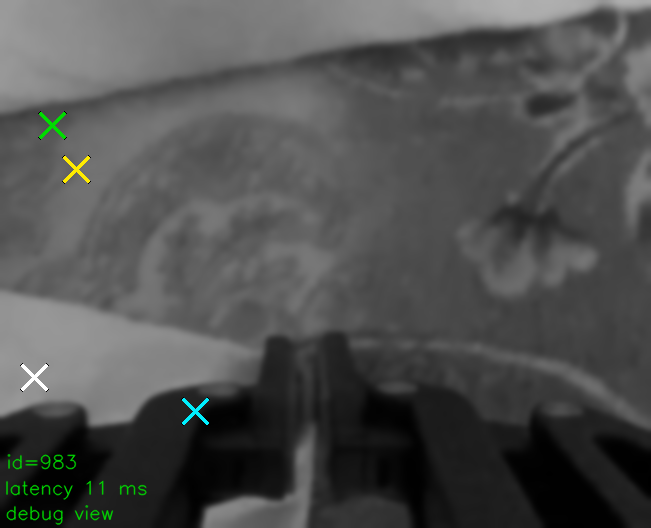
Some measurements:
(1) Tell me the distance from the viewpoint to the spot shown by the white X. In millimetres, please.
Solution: 161mm
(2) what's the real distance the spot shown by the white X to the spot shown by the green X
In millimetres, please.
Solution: 81mm
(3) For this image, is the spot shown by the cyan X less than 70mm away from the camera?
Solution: Nope
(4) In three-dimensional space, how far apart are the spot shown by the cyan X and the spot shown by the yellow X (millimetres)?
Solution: 126mm
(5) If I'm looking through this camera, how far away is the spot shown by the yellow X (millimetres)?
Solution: 198mm
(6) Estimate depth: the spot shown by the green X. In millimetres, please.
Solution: 206mm
